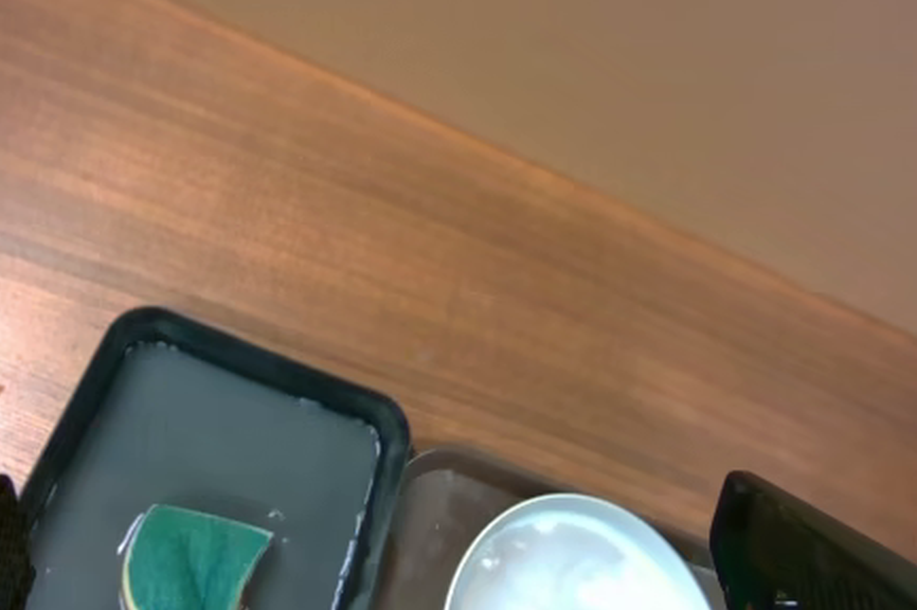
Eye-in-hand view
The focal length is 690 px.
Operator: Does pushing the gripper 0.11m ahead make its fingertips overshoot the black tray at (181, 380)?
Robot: No.
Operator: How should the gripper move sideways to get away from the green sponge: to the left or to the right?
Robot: Right.
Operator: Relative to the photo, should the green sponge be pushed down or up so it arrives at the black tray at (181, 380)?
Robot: Up.
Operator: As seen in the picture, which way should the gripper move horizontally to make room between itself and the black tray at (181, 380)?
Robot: Right.
